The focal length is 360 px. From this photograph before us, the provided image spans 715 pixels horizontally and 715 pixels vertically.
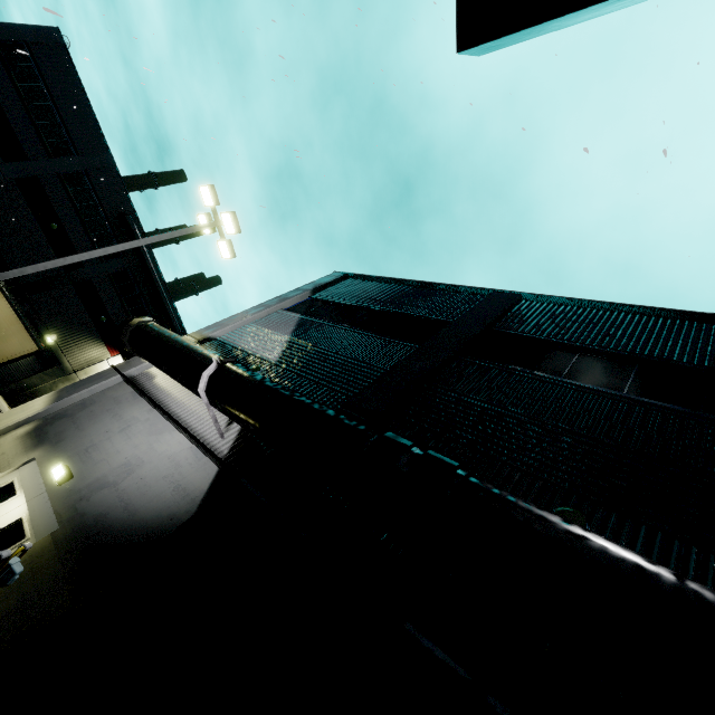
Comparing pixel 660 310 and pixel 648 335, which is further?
pixel 660 310

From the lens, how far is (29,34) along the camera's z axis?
24969mm

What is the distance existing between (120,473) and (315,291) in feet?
33.8

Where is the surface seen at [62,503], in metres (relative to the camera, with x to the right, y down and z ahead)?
(-5.58, 2.75, 6.75)

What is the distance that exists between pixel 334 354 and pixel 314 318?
3107mm

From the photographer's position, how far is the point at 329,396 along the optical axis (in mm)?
8523

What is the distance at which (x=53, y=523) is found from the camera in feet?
21.2

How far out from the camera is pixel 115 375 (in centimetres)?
1080

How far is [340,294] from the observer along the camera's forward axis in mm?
14977

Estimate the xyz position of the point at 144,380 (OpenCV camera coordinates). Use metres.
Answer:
(-6.39, 0.69, 10.73)

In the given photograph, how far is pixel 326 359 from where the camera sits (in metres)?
10.2

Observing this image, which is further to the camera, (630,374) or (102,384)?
(102,384)

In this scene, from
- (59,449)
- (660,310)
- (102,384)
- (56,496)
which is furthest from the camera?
(102,384)

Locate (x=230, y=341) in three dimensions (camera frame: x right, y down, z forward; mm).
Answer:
(-4381, -560, 12352)

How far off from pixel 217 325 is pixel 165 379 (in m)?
3.31

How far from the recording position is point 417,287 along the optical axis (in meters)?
14.3

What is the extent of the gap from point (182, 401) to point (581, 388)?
30.8ft

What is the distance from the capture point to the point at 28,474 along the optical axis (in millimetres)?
7785

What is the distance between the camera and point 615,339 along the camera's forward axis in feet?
28.9

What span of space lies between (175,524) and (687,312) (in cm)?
1230

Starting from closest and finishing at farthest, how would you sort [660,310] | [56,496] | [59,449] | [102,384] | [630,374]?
[56,496] → [630,374] → [59,449] → [660,310] → [102,384]

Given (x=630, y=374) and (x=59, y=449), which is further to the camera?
(x=59, y=449)

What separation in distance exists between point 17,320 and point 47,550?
10565 mm
